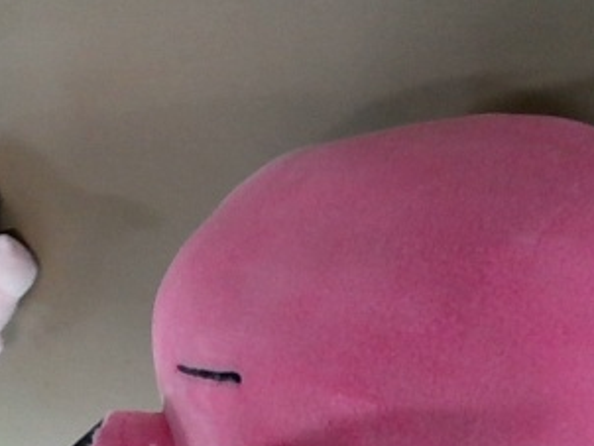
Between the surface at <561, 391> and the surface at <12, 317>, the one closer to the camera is the surface at <561, 391>.
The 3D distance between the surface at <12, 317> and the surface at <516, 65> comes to 39 centimeters.
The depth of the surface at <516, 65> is 29 centimeters.
